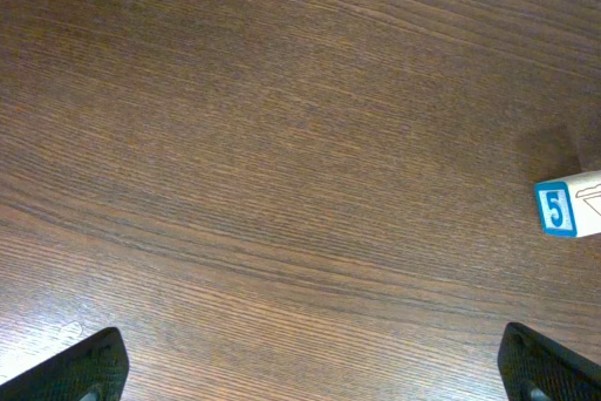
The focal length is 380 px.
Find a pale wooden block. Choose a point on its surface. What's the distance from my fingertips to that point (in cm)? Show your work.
Where the fingertips would meet: at (312, 346), depth ≈ 9.5 cm
Pale wooden block: at (585, 201), depth ≈ 19.3 cm
Forward = object depth - fingertip depth = 19.3 - 9.5 = 9.8 cm
Right of the fingertips ≈ 13.9 cm
Down from the fingertips ≈ -3.9 cm
Total distance = sqrt(forward^2 + right^2 + down^2) = sqrt(9.8^2 + 13.9^2 + (-3.9)^2) = 17.4 cm
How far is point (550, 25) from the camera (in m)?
0.222
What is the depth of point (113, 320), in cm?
22.5
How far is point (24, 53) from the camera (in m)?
0.224
